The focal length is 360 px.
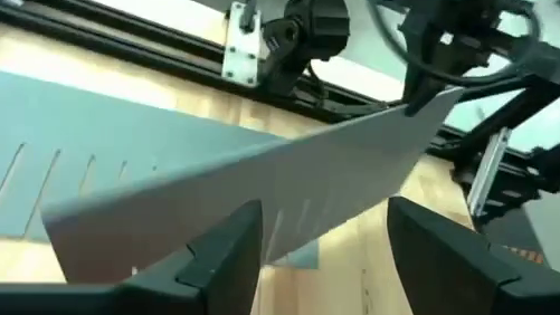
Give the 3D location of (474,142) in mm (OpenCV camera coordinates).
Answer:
(332, -26, 601)

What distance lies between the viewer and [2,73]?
40.3 cm

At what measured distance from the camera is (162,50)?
0.488 meters

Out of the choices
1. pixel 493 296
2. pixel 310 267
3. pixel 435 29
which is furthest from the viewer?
pixel 310 267

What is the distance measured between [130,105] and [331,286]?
32.1cm

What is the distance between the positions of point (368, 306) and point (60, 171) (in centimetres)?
36.2

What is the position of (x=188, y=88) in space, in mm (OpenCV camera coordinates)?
(-123, -93, 493)

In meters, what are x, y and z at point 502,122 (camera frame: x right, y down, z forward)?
(0.355, -0.056, 0.558)

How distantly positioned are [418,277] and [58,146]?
40.0 centimetres

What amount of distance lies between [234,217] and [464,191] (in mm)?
620

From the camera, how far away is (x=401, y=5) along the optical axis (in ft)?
0.891

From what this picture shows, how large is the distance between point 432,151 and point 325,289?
341 mm

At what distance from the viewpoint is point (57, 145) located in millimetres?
384

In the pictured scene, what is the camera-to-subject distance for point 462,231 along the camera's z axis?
77 mm

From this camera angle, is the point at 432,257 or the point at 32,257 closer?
the point at 432,257

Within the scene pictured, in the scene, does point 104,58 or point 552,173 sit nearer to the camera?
point 104,58

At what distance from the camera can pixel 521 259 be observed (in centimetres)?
6.5

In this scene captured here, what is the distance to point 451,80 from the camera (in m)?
0.299

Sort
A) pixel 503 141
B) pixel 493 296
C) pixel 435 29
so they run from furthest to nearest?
pixel 503 141 > pixel 435 29 > pixel 493 296

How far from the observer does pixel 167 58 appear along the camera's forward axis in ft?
1.587

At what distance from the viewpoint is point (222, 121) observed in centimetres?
48.6

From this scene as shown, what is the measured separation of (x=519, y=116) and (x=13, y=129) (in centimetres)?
66.2

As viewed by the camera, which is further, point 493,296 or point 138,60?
point 138,60
